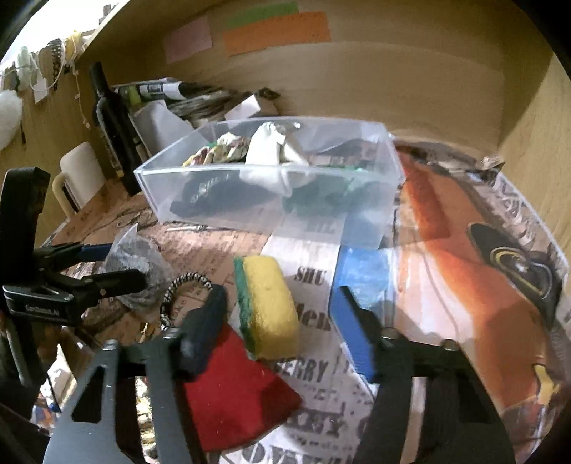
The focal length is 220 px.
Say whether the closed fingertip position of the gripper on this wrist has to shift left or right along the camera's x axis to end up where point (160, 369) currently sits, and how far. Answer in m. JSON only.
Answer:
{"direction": "left", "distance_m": 0.039}

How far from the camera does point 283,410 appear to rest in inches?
3.49

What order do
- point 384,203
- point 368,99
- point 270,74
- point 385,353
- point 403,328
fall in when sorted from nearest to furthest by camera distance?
point 385,353 → point 403,328 → point 384,203 → point 368,99 → point 270,74

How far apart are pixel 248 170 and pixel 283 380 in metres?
0.14

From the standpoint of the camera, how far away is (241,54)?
31.2cm

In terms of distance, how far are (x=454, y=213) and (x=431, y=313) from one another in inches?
5.99

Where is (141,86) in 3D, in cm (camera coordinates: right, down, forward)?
(-26.4, -28.6, 28.4)

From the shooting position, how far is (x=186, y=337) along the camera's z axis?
0.07 meters

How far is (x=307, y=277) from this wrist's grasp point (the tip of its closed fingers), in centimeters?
4.2

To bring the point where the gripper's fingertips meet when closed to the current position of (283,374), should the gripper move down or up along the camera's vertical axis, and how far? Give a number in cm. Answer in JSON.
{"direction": "down", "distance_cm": 4.4}

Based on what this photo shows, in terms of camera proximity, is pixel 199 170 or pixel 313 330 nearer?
pixel 313 330

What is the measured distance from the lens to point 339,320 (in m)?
0.10

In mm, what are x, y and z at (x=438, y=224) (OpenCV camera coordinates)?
(167, -13, 190)

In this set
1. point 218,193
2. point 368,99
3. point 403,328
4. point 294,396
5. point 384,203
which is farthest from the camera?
point 368,99

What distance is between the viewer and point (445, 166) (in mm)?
298

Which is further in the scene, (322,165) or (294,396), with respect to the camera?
(322,165)

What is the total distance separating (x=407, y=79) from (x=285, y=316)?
1.247 feet

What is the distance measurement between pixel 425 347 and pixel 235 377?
9.9 centimetres

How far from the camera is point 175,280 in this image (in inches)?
6.32

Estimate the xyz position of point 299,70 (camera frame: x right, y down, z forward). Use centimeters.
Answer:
(3.4, -29.2, 30.6)

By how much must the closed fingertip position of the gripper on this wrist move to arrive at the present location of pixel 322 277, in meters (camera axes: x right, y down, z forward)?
(0.031, -0.006, 0.035)

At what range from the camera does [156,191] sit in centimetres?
21.0

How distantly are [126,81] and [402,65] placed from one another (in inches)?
23.21

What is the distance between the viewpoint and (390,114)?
0.975 feet

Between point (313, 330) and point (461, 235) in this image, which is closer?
point (313, 330)

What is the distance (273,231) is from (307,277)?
5.8 centimetres

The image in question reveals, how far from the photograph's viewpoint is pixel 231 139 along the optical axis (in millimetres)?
243
